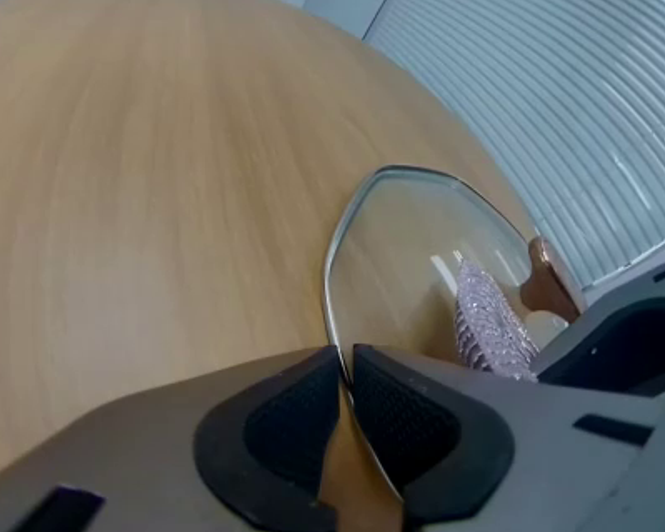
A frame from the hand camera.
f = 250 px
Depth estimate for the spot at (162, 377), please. 9.3 centimetres
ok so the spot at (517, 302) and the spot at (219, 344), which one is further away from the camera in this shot the spot at (517, 302)
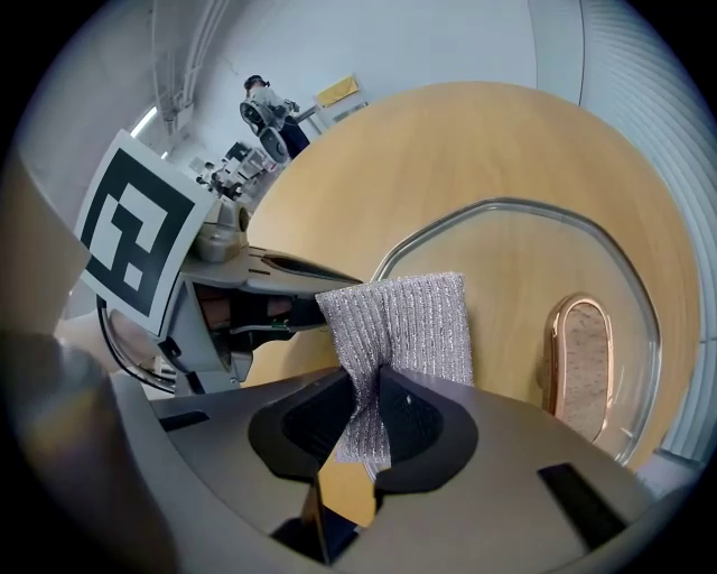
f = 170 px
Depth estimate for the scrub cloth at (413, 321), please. 10.8 centimetres
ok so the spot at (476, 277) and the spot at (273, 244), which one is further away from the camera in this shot the spot at (273, 244)
